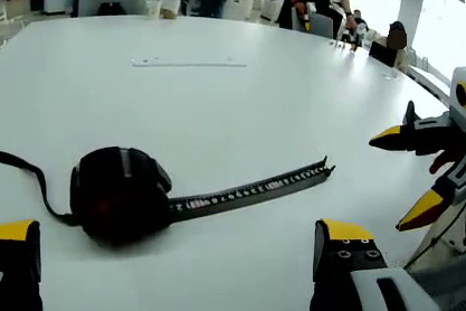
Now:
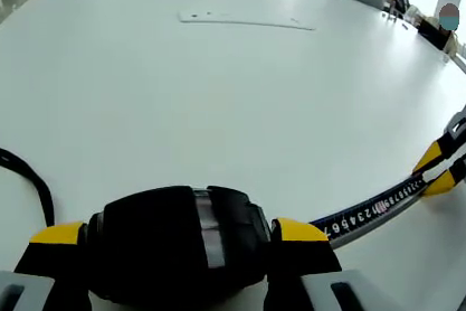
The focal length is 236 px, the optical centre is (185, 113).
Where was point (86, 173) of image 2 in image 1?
[67, 167]
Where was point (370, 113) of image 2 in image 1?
[283, 126]
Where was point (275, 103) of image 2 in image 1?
[198, 123]
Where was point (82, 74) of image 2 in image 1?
[61, 105]
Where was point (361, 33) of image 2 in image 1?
[300, 63]
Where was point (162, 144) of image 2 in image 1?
hidden
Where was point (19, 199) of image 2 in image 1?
[21, 183]
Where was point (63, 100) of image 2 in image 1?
[48, 122]
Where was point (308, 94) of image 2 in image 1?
[227, 116]
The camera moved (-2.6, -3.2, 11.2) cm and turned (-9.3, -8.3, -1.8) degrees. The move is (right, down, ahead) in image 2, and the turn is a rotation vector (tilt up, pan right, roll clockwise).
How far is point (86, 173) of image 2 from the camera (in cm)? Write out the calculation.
Match in image 1: (67, 167)
Lens distortion: too large to triangulate
Depth ≈ 18.0 cm
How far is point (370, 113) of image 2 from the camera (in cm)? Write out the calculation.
Match in image 1: (283, 126)
Lens distortion: too large to triangulate
Depth ≈ 25.4 cm
